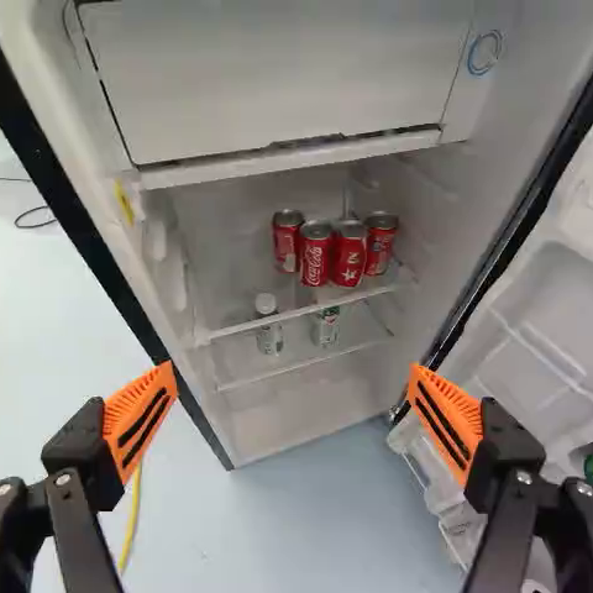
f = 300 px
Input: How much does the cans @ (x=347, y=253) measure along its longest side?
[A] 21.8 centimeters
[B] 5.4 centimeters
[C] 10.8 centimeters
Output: C
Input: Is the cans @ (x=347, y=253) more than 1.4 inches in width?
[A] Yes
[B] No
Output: A
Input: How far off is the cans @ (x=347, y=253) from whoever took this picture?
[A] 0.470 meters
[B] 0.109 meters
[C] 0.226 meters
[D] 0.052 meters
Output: A
